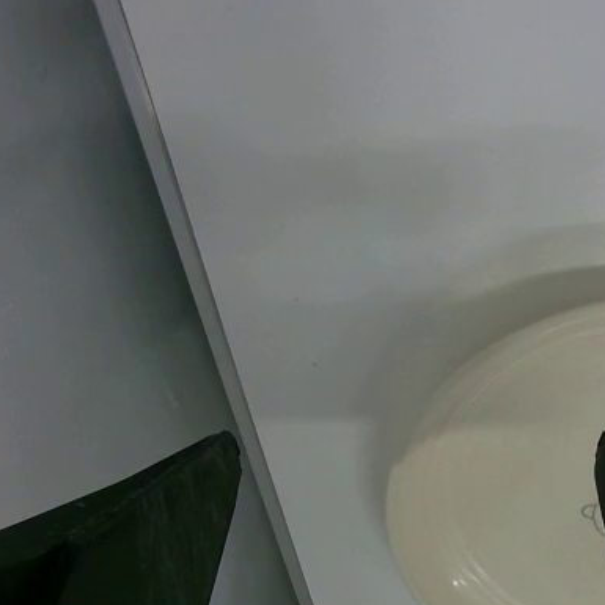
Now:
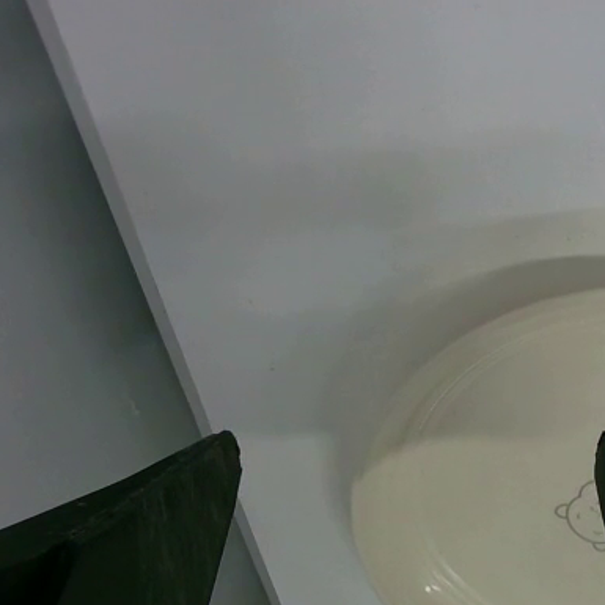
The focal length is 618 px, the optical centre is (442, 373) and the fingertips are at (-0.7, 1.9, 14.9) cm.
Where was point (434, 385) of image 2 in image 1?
[471, 384]
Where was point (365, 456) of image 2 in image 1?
[403, 448]
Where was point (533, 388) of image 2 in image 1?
[565, 391]
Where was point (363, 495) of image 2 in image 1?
[398, 488]
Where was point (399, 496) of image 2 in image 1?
[431, 490]
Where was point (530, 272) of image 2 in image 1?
[568, 278]
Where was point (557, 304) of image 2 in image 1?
[594, 310]
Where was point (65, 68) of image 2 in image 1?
[129, 66]
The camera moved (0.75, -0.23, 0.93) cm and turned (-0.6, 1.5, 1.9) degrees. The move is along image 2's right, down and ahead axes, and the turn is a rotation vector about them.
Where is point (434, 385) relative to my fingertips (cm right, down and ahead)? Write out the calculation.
In image 1: (471, 384)
Lens distortion: small
Without the rotation = (471, 384) rotated by (0.6, -1.5, -1.9) degrees = (455, 377)
Disparity in x = 455 - 434 = 21 px
Pixels from centre = 455 - 442 = 13 px
Depth = (focal length × move right - pixels from centre × move ahead) / disparity = (618 × 0.75 - 13 × 0.93) / 21 = (463.5 - 12.09) / 21 = 451.41 / 21 = 21.5 cm
Right of the camera = (x - centre x) × depth / focal length = (434 - 442) × 21.5 / 618 = -0.3 cm
Down from the camera = (y - centre y) × depth / focal length = (385 - 373) × 21.5 / 618 = 0.4 cm
From the fingertips = (right, down, depth) - fingertips = (-0.3, 0.4, 21.5) - (-0.7, 1.9, 14.9) = (0.4, -1.5, 6.6) cm
Between the fingers? no
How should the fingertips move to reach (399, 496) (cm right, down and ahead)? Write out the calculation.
In image 1: (431, 490)
Lens distortion: small
Without the rotation = (431, 490) rotated by (0.6, -1.5, -1.9) degrees = (419, 484)
Disparity in x = 419 - 399 = 20 px
Pixels from centre = 419 - 442 = -23 px
Depth = (focal length × move right - pixels from centre × move ahead) / disparity = (618 × 0.75 - (-23) × 0.93) / 20 = (463.5 - (-21.39)) / 20 = 484.89 / 20 = 24.2 cm
Right of the camera = (x - centre x) × depth / focal length = (399 - 442) × 24.2 / 618 = -1.7 cm
Down from the camera = (y - centre y) × depth / focal length = (496 - 373) × 24.2 / 618 = 4.8 cm
From the fingertips = (right, down, depth) - fingertips = (-1.7, 4.8, 24.2) - (-0.7, 1.9, 14.9) = (-1.0, 2.9, 9.3) cm
Between the fingers? no
